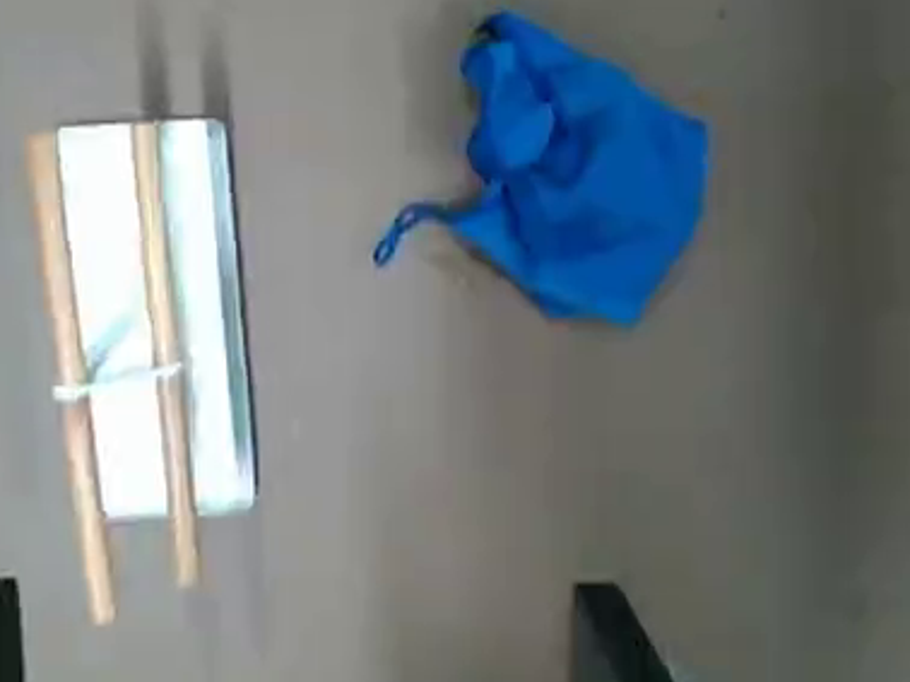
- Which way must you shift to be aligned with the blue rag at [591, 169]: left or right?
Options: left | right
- right
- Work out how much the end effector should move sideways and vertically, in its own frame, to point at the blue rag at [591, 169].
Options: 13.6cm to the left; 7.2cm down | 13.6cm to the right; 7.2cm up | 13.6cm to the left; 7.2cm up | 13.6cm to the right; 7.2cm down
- 13.6cm to the right; 7.2cm up
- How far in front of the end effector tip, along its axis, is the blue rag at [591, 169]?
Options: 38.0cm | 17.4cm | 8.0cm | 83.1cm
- 38.0cm
